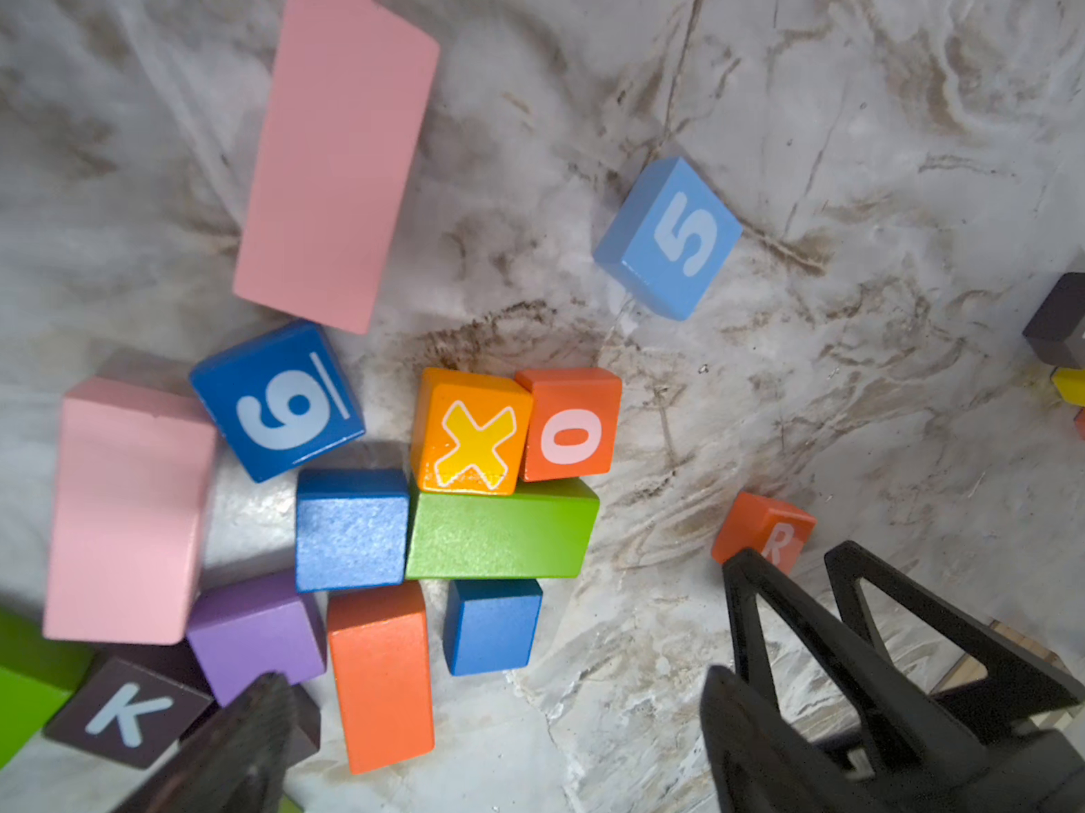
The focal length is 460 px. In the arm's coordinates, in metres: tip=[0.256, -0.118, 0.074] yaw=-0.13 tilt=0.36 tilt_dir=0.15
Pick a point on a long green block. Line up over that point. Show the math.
Long green block: pixel (524, 536)
Going straight down, the gripper lands at: (441, 555)
Gap right in the image ≈ 0.026 m
Gap up in the image ≈ 0.001 m
Image right, in the arm's axes = (cos(yaw), sin(yaw)) = (cos(-0.13), sin(-0.13)) = (0.992, -0.130)
Image up, in the arm's axes = (-sin(yaw), cos(yaw)) = (0.130, 0.992)
Move = gap right * image right + gap up * image up = 0.026 * (0.992, -0.130) + 0.001 * (0.130, 0.992) = (0.026, -0.002) m
Target = tip + move = (0.256, -0.118) + (0.026, -0.002) = (0.282, -0.120) m
Length of the move = sqrt(0.026^2 + (-0.002)^2) = 0.026 m
Lined up to begin with (within 0.02 m)? 0.026 >= 0.02, so no
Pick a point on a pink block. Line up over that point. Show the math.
Pink block: pixel (354, 64)
Going straight down, the gripper lands at: (441, 555)
Gap right in the image ≈ -0.013 m
Gap up in the image ≈ 0.112 m
Image right, in the arm's axes = (cos(yaw), sin(yaw)) = (cos(-0.13), sin(-0.13)) = (0.992, -0.130)
Image up, in the arm's axes = (-sin(yaw), cos(yaw)) = (0.130, 0.992)
Move = gap right * image right + gap up * image up = -0.013 * (0.992, -0.130) + 0.112 * (0.130, 0.992) = (0.002, 0.113) m
Target = tip + move = (0.256, -0.118) + (0.002, 0.113) = (0.258, -0.005) m
Length of the move = sqrt(0.002^2 + 0.113^2) = 0.113 m
Lined up to begin with (within 0.02 m)? 0.113 >= 0.02, so no
